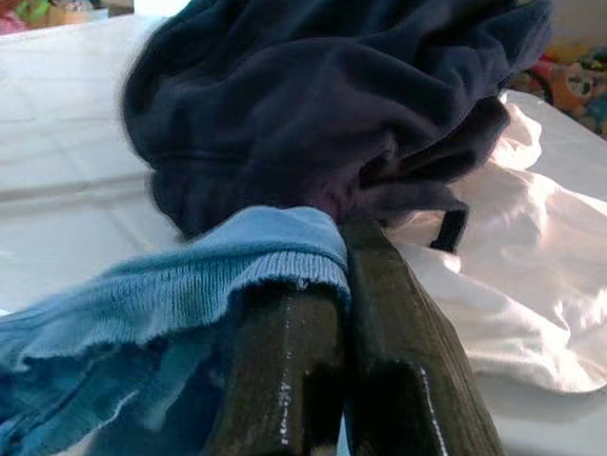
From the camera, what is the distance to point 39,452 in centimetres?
8.6

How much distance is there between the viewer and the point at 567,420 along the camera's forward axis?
0.17 metres

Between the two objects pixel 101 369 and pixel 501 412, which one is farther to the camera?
pixel 501 412

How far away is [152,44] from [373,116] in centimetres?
11.4

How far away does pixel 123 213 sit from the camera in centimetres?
22.4

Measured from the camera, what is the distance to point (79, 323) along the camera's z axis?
0.08 m

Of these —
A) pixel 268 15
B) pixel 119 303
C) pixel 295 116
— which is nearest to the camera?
pixel 119 303

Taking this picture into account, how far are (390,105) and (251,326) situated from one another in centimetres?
11.0

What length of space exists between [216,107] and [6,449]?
0.12 meters

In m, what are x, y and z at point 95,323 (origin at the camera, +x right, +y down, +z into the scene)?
(-0.038, 0.017, 0.077)

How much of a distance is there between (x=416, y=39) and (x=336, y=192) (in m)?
0.06

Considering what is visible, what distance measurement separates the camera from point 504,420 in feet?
0.53

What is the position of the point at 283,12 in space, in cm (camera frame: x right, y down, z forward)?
(-0.9, -9.5, 18.6)

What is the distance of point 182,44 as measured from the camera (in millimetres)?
192

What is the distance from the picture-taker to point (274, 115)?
0.487 feet

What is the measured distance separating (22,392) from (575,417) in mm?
186

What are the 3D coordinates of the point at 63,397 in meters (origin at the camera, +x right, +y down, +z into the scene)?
(-0.048, 0.034, 0.084)

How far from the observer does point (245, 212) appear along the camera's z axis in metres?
0.09

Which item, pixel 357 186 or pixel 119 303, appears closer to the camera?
pixel 119 303

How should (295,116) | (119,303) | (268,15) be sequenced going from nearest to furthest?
(119,303)
(295,116)
(268,15)

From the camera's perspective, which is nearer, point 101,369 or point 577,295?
point 101,369

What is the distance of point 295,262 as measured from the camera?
0.219 feet

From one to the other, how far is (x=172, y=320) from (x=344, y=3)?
6.11 inches
